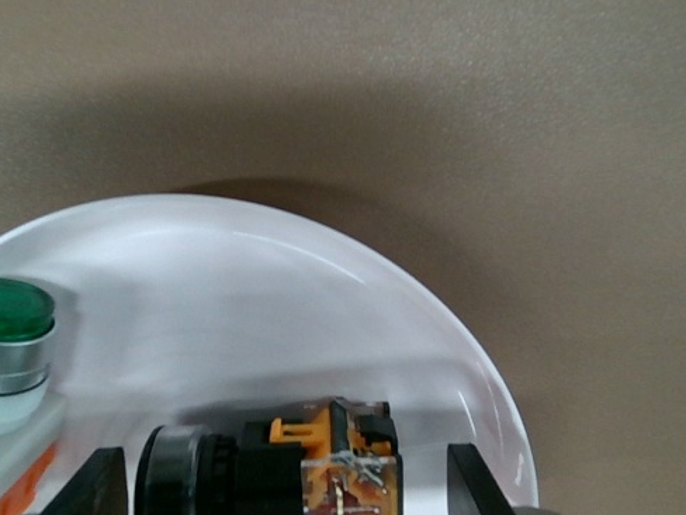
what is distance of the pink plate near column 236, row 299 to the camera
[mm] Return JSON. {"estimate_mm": 147}
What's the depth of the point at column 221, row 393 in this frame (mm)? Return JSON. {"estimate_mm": 157}
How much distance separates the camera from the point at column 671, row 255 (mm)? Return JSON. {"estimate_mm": 148}
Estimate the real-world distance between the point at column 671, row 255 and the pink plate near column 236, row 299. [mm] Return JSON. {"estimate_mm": 118}
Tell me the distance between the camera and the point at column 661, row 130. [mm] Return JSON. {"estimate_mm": 140}
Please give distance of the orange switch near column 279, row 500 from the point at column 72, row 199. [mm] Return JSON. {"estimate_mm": 97}
